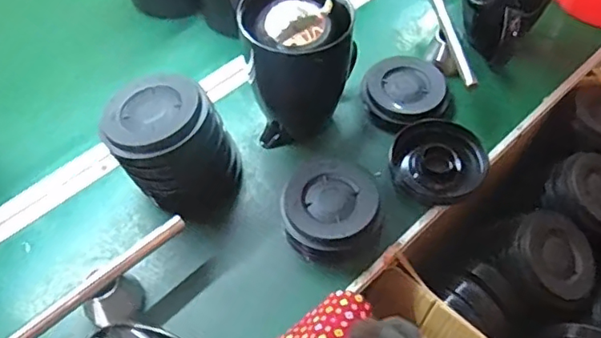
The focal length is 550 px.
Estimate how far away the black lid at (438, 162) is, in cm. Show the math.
Endpoints: (388, 162), (489, 162)
Physical span ~ 13.0 cm
Apparent span = 489 - 388 = 101 px
Distance from the camera = focal length * physical span / apparent span = 550 * 13.0 / 101 = 70.8 cm
